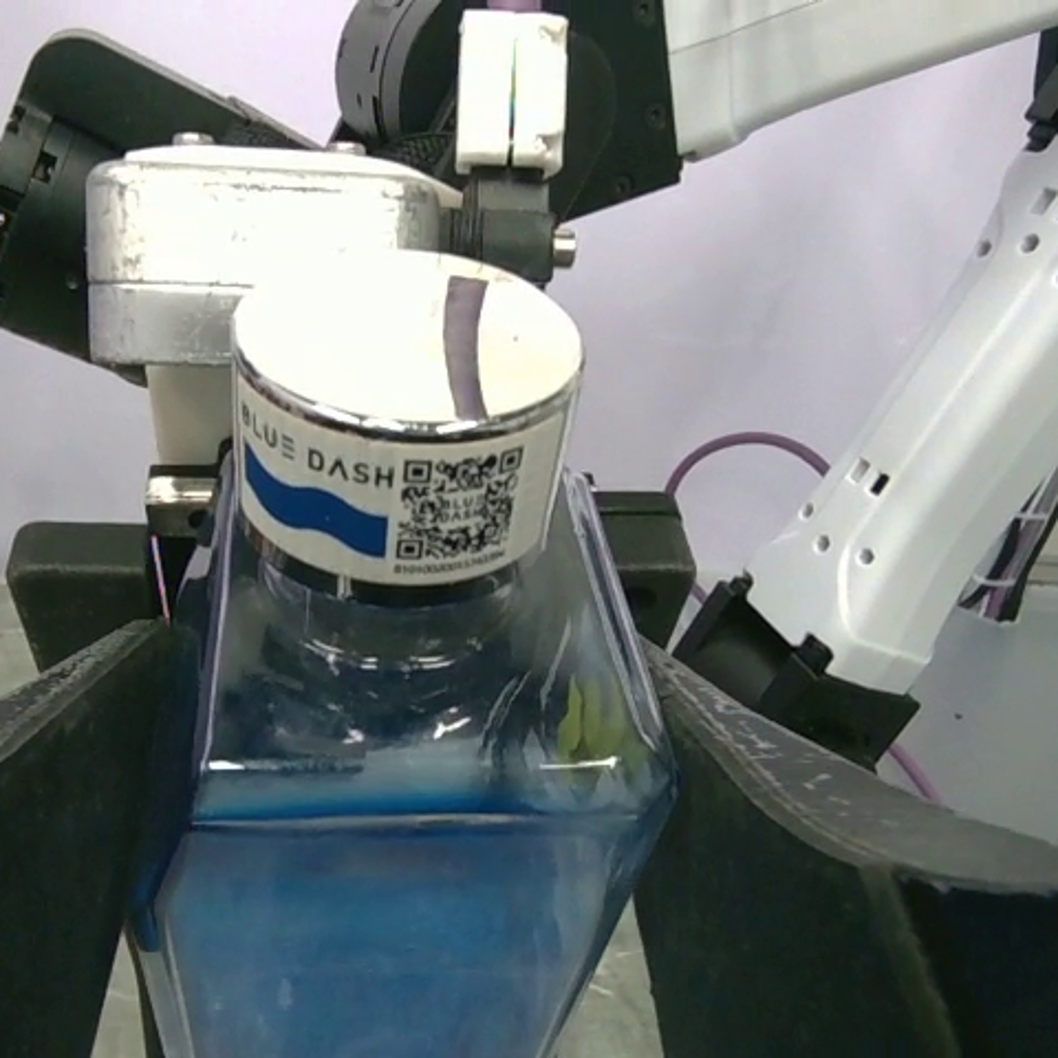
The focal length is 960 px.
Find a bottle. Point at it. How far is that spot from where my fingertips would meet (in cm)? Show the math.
Where the fingertips would meet: at (386, 646), depth ≈ 14.9 cm
Bottle: at (417, 787), depth ≈ 9.6 cm
Forward = object depth − fingertip depth = 9.6 − 14.9 = -5.3 cm
Right of the fingertips ≈ 0.5 cm
Down from the fingertips ≈ 0.8 cm
Distance = √(forward² + right² + down²) = √((-5.3)² + 0.5² + 0.8²) = 5.4 cm
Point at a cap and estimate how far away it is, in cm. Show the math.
Location: (404, 351)
Edges: (236, 418), (569, 418)
Size in pixels = 569 − 236 = 333 px
True size ≈ 3.0 cm
Distance from the camera = focal length × true size ÷ size in pixels = 960 × 3.0 ÷ 333 = 8.6 cm
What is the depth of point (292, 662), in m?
0.10
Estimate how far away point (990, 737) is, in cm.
55.5
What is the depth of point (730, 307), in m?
0.60
